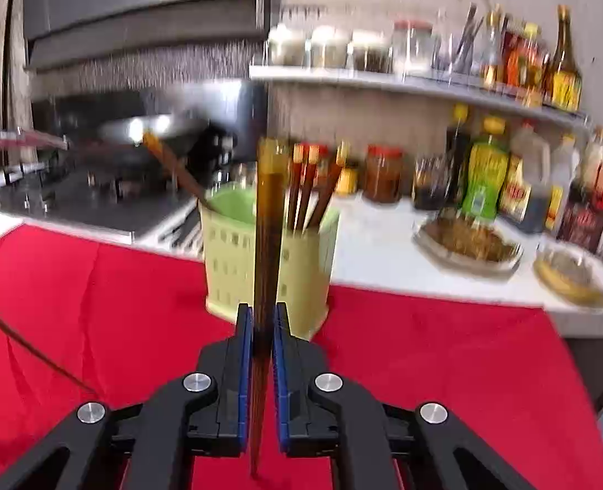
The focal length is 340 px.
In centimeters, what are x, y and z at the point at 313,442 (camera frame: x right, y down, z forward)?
(0.4, 4.2, 6.5)

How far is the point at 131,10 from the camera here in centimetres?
68.4

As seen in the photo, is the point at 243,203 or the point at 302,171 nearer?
the point at 302,171

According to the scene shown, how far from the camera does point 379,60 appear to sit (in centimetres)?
63.3

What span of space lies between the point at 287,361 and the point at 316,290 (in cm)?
27.1

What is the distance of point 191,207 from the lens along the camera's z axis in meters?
0.695

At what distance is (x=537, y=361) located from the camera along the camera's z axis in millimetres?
338

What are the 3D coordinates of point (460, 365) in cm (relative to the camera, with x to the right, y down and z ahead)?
(18.4, 13.7, 34.2)

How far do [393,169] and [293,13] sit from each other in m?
0.451

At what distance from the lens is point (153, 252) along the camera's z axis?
51.2 centimetres

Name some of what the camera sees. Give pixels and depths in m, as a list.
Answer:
- pale green slotted holder (305, 274): 0.334 m
- white counter (393, 263): 0.551 m

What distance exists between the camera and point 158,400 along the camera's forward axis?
0.220ft

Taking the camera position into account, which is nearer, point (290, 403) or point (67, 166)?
point (290, 403)

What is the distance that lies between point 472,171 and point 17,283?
94.8cm

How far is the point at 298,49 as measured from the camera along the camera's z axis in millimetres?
660

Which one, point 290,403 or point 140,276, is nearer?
point 290,403

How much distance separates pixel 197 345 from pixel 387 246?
1.259ft

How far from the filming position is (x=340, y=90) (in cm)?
76.7
